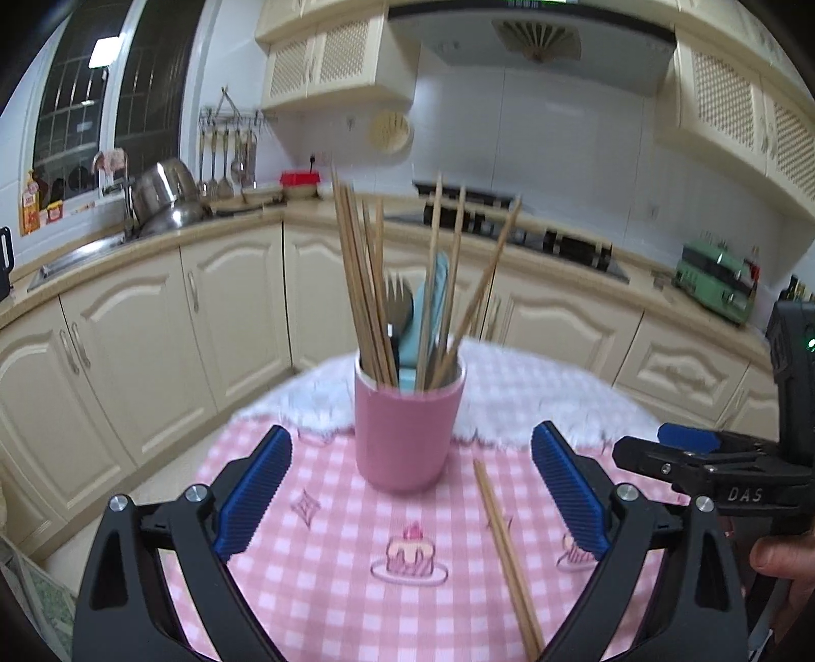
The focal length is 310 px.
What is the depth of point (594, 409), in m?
0.352
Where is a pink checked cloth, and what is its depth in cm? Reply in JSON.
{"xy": [312, 575], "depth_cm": 16.8}
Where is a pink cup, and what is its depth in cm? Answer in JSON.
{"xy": [403, 428], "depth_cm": 20.6}
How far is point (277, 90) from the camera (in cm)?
111.3
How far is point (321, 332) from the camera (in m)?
1.209
